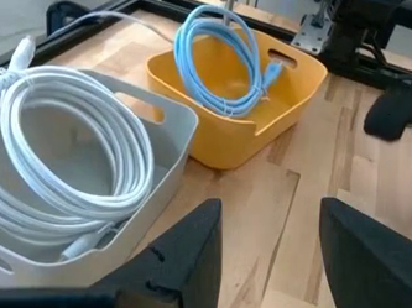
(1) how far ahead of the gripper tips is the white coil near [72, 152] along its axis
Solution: 27.9 cm
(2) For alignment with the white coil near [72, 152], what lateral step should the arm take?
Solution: 17.6 cm left
